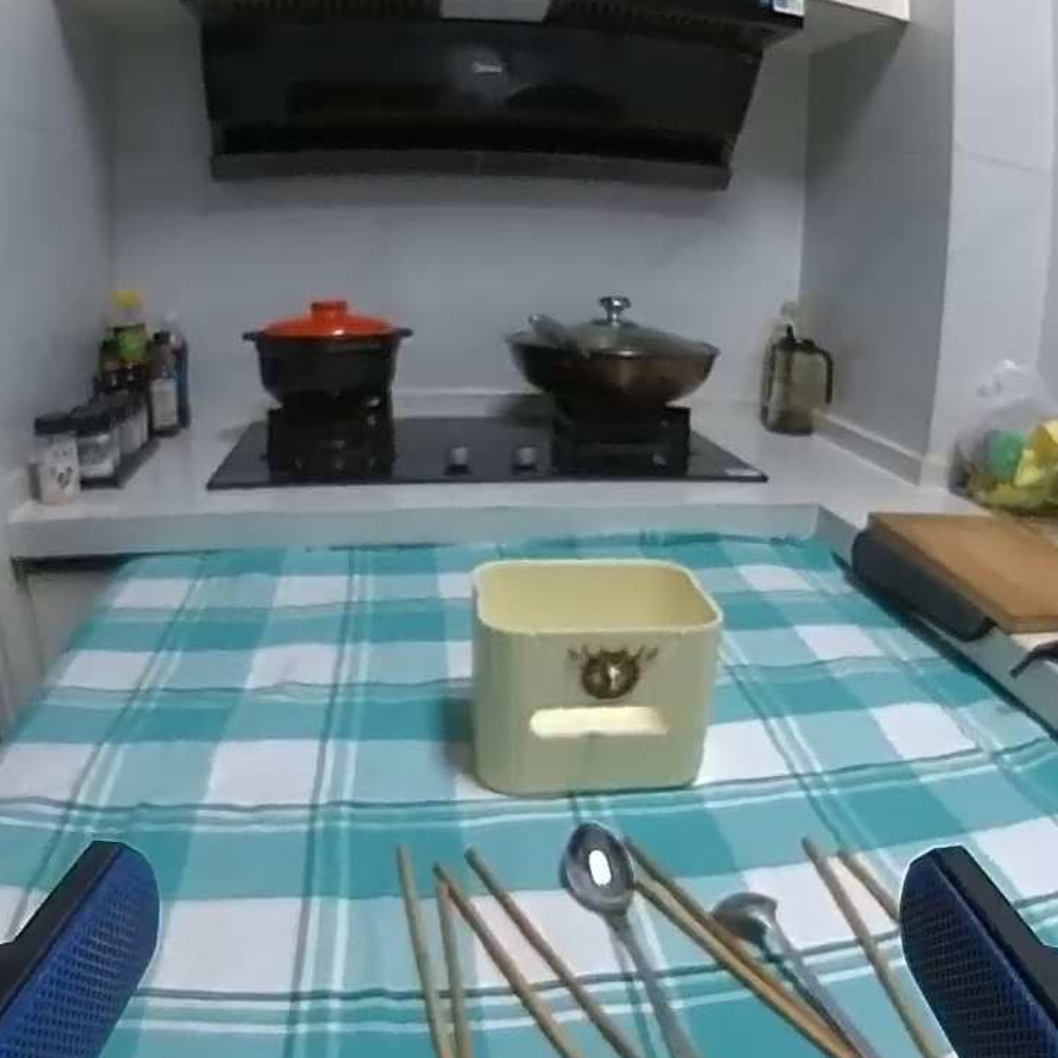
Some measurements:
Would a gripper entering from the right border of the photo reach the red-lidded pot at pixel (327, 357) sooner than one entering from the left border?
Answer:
no
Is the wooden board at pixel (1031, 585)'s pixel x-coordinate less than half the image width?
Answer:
no
